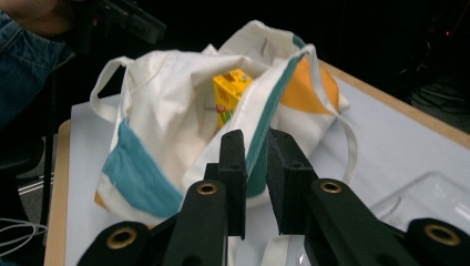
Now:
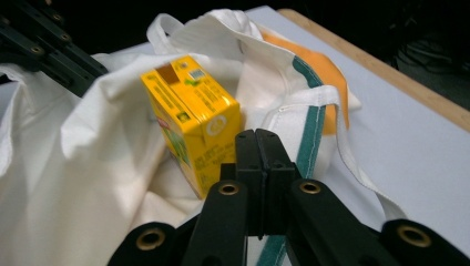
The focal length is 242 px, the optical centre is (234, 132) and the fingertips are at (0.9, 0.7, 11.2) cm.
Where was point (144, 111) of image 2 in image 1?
[202, 101]
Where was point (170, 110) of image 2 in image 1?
[231, 91]
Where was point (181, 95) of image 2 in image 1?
[236, 86]
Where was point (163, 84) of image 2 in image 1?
[226, 81]
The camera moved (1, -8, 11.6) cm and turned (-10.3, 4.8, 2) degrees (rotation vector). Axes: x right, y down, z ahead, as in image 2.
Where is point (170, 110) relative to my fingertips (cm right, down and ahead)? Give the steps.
Match in image 1: (231, 91)
Lens distortion: small
Without the rotation = (231, 91) rotated by (10.3, -4.8, -2) degrees = (208, 44)
Shift in y = 44 − 110 = -66 px
Pixels from centre = 44 − 132 = -88 px
Depth = (focal length × move down − pixels from centre × move ahead) / shift = (242 × (-8) − (-88) × 11.6) / (-66) = (-1936 − (-1020.8)) / (-66) = -915.2 / (-66) = 13.9 cm
Right of the camera = (x − centre x) × depth / focal length = (170 − 234) × 13.9 / 242 = -3.7 cm
Down from the camera = (y − centre y) × depth / focal length = (110 − 132) × 13.9 / 242 = -1.3 cm
From the fingertips = (right, down, depth) − fingertips = (-3.7, -1.3, 13.9) − (0.9, 0.7, 11.2) = (-4.6, -2.0, 2.7) cm
Between the fingers? no
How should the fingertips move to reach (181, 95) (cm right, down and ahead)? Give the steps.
Match in image 1: (236, 86)
Lens distortion: small
Without the rotation = (236, 86) rotated by (10.3, -4.8, -2) degrees = (213, 39)
Shift in y = 39 − 95 = -56 px
Pixels from centre = 39 − 132 = -93 px
Depth = (focal length × move down − pixels from centre × move ahead) / shift = (242 × (-8) − (-93) × 11.6) / (-56) = (-1936 − (-1078.8)) / (-56) = -857.2 / (-56) = 15.3 cm
Right of the camera = (x − centre x) × depth / focal length = (181 − 234) × 15.3 / 242 = -3.4 cm
Down from the camera = (y − centre y) × depth / focal length = (95 − 132) × 15.3 / 242 = -2.3 cm
From the fingertips = (right, down, depth) − fingertips = (-3.4, -2.3, 15.3) − (0.9, 0.7, 11.2) = (-4.3, -3.0, 4.1) cm
Between the fingers? no
